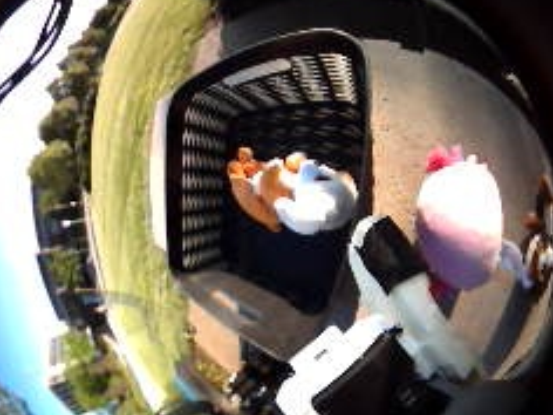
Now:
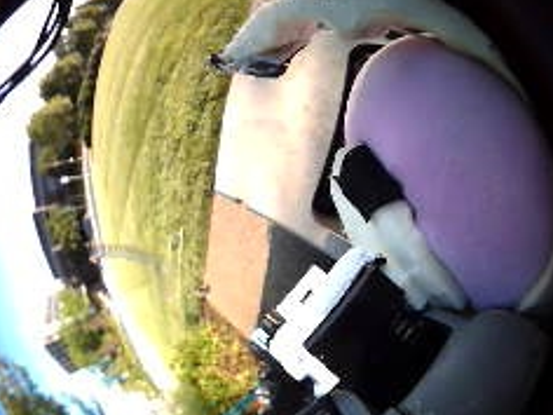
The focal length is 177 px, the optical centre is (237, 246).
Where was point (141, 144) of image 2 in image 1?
[128, 192]
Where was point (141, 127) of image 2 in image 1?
[127, 177]
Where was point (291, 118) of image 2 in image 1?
hidden
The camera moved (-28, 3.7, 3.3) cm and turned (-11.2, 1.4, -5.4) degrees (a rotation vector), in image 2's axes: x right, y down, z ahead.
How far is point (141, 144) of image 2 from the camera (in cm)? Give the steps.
Same point in image 1: (128, 192)
Lens distortion: too large to triangulate
Depth ≈ 226.8 cm
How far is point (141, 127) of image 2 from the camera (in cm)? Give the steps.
Same point in image 1: (127, 177)
Lens distortion: too large to triangulate
Depth ≈ 215.0 cm
